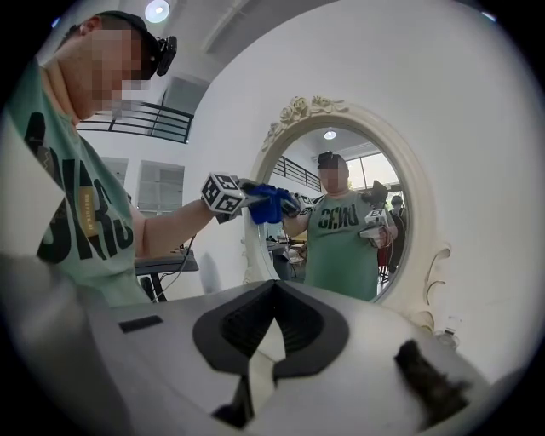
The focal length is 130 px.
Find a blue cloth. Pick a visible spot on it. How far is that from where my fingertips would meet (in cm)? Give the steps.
Where the fingertips would meet: pixel (266, 280), depth ~ 10.7 cm
Blue cloth: pixel (267, 211), depth ~ 39.5 cm
Forward = object depth - fingertip depth = 39.5 - 10.7 = 28.8 cm
Right of the fingertips ~ -1.4 cm
Down from the fingertips ~ -7.8 cm
Distance = sqrt(forward**2 + right**2 + down**2) = sqrt(28.8**2 + (-1.4)**2 + (-7.8)**2) = 29.9 cm
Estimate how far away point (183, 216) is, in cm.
31.2
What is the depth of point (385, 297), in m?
0.184
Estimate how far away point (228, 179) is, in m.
0.300
